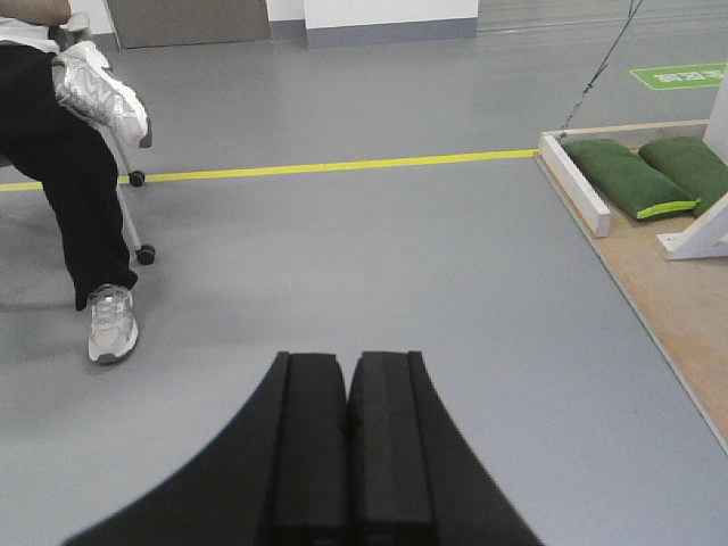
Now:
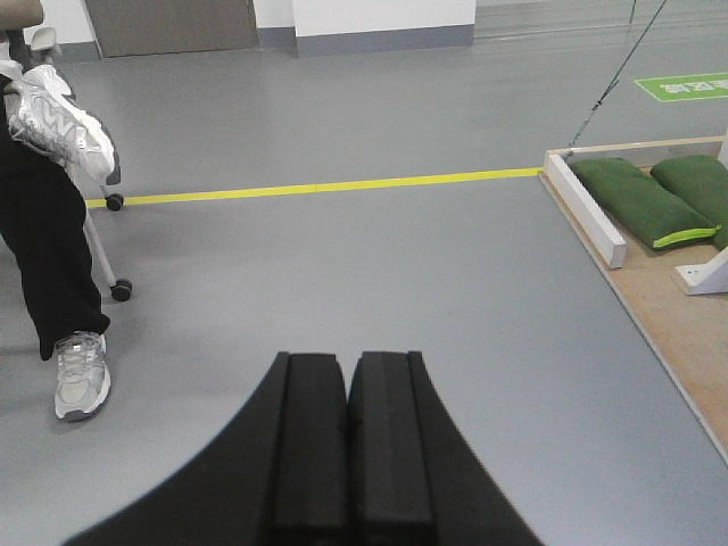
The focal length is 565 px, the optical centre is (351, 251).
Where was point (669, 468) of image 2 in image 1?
[640, 404]
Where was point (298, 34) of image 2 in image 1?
[308, 27]
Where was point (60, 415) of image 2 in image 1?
[94, 358]
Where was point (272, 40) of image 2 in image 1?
[283, 32]
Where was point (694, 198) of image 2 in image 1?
[678, 175]
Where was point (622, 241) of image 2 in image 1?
[607, 212]
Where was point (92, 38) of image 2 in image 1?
[111, 30]
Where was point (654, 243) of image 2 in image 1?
[638, 215]
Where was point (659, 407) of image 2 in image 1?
[634, 354]
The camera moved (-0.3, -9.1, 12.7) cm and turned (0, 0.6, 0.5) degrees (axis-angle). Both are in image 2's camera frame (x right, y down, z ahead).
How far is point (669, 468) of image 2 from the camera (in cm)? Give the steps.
Match in image 1: (640, 404)
Lens distortion: small
With the camera's turn undone = (640, 404) rotated by (0, -0.6, -0.5) degrees = (634, 401)
Parallax in y = 401 - 468 = -67 px
Pixels from centre = 401 - 251 = 150 px
Depth = (focal length * move down - pixels from centre * move ahead) / parallax = (565 * (-9.1) - 150 * 12.7) / (-67) = (-5141.5 - 1905) / (-67) = -7046.5 / (-67) = 105.2 cm
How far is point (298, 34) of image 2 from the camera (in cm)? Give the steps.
Match in image 1: (308, 27)
Lens distortion: small
With the camera's turn undone = (308, 27) rotated by (0, -0.6, -0.5) degrees = (300, 27)
Parallax in y = 27 - 34 = -7 px, too small to triangulate
Depth by eye ≈ 309.9 cm
